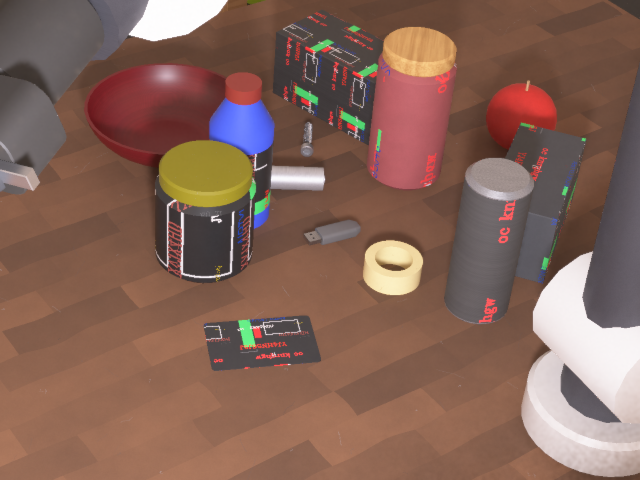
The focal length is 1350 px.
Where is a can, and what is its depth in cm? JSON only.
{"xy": [488, 240], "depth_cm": 104.2}
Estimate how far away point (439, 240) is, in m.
1.183
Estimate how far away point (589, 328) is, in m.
0.935
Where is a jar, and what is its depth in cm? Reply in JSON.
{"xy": [204, 211], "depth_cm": 106.5}
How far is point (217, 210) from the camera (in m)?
1.067
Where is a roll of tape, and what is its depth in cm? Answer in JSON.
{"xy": [388, 277], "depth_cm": 111.1}
